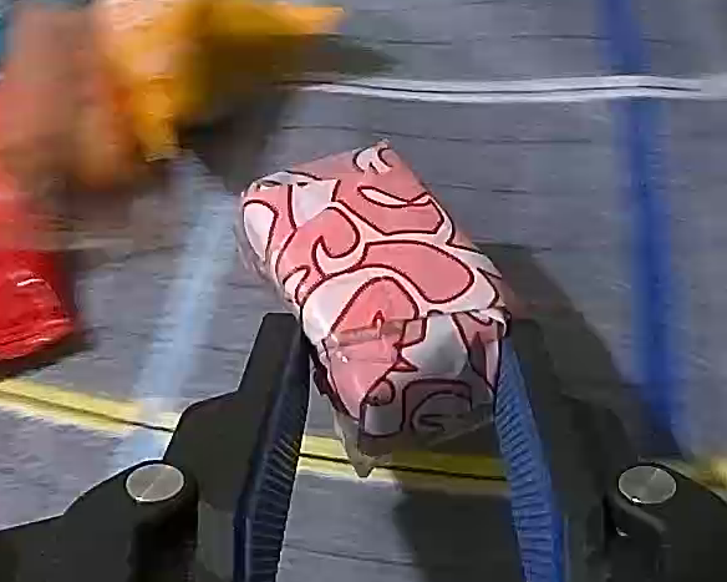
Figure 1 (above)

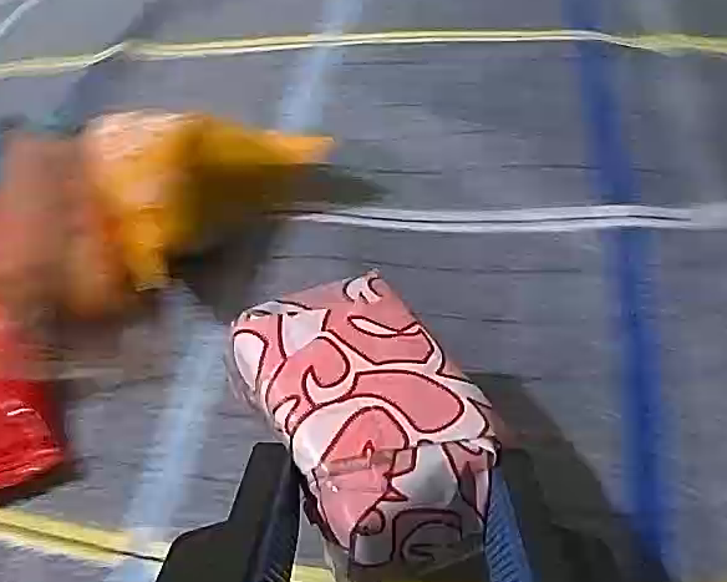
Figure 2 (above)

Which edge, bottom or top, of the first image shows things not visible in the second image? bottom
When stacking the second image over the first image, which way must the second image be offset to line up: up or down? up
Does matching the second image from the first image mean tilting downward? no
